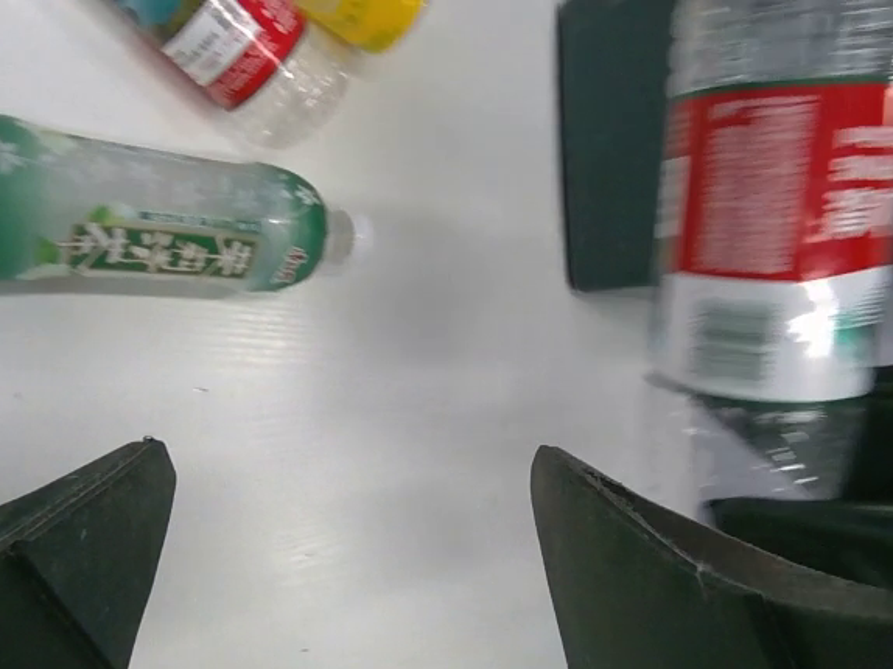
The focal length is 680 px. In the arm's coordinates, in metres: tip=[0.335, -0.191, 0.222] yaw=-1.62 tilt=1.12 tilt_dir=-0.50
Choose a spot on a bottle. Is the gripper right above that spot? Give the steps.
Bottle: pixel (42, 203)
Spot straight below the gripper: (57, 435)
Error right in the image ≈ -0.026 m
Error up in the image ≈ 0.088 m
Image right, in the arm's axes = (cos(yaw), sin(yaw)) = (cos(-1.62), sin(-1.62)) = (-0.049, -0.999)
Image up, in the arm's axes = (-sin(yaw), cos(yaw)) = (0.999, -0.049)
Move = error right × image right + error up × image up = -0.026 × (-0.049, -0.999) + 0.088 × (0.999, -0.049) = (0.089, 0.022) m
New position = tip + move = (0.335, -0.191) + (0.089, 0.022) = (0.424, -0.169) m
Distance to move = √(0.089² + 0.022²) = 0.092 m
Lined up (within 0.02 m)? 0.092 ≥ 0.02, so no
